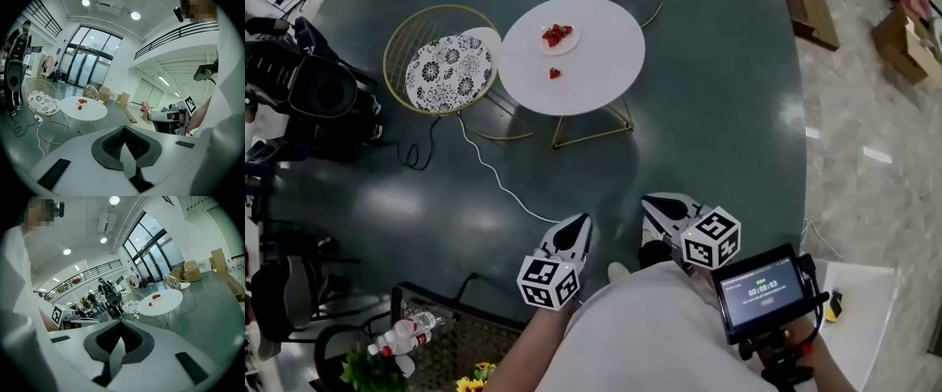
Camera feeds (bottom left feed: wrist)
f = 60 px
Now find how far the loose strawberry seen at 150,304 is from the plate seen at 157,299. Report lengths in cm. Around 11.5 cm.
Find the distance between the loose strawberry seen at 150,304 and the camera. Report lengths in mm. I'd say 541 mm.
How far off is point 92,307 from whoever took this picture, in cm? That's 375.6 cm.
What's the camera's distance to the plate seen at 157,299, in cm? The camera is 56.8 cm from the plate seen at 157,299.
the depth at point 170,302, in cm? About 40.3 cm.
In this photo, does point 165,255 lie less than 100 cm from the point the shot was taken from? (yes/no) No
